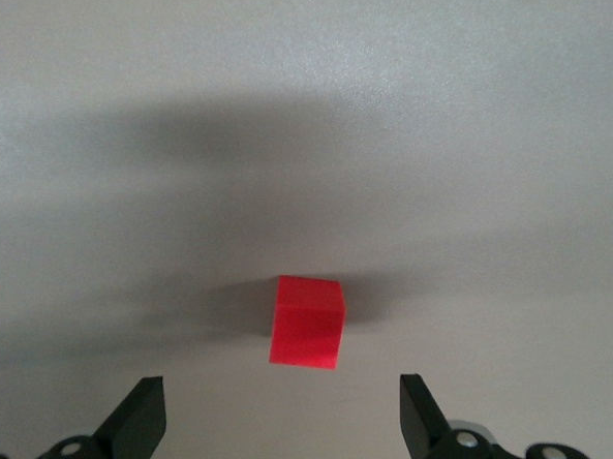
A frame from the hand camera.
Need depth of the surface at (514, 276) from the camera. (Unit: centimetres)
22.8 cm
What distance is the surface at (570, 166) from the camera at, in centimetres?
21.0 cm
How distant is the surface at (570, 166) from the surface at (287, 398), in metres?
0.211 m
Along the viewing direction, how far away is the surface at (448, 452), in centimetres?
9.8 cm
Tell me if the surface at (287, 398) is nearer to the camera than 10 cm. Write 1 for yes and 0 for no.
0
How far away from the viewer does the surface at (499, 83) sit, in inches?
7.8 in
